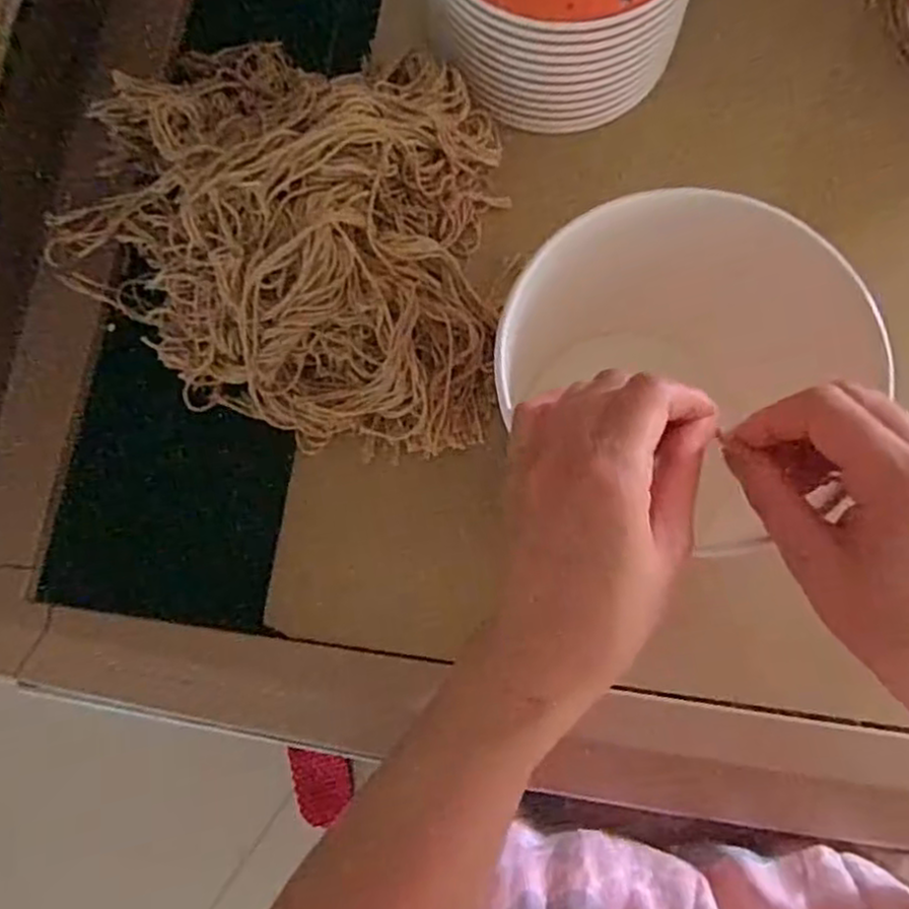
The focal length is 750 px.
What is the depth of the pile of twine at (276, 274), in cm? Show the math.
Edge pixels: (43, 250), (475, 247)
Actual size ≈ 25.4 cm
Size in the image = √((475 − 43)² + (250 − 247)²) = 432 px
Distance from the camera = focal length × actual size / size in the image = 750 × 25.4 / 432 = 44.1 cm
